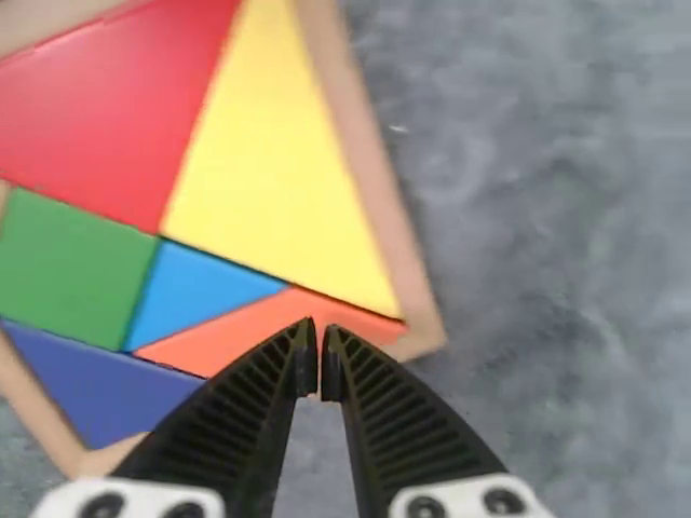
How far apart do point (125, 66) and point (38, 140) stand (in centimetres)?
3.0

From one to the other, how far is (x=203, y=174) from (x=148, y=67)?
2.9 centimetres

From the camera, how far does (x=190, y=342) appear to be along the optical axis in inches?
5.82

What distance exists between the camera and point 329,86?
0.127 meters

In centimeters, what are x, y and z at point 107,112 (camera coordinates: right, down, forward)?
(-6.3, -3.7, 12.4)

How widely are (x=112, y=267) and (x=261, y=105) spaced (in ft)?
0.204

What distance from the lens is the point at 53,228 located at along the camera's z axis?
0.436 ft

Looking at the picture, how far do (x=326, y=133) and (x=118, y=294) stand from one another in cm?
7.6

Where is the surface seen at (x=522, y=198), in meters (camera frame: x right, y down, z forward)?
(0.049, -0.018, 0.143)

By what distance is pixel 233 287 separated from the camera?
14.3cm

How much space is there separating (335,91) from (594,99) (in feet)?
0.238

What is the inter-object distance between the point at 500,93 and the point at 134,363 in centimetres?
13.3

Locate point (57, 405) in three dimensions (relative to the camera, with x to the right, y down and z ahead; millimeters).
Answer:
(-92, 45, 151)

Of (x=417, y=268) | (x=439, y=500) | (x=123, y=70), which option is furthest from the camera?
(x=417, y=268)

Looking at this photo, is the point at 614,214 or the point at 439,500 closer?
the point at 439,500

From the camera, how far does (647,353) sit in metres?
0.165

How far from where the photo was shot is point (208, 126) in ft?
0.419

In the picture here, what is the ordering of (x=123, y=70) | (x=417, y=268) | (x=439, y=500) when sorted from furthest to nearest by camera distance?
(x=417, y=268) → (x=123, y=70) → (x=439, y=500)

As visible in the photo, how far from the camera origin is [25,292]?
13.8 cm

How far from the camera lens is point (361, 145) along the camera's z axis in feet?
0.435

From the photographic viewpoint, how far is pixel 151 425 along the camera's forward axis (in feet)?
0.513

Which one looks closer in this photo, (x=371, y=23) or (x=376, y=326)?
(x=371, y=23)
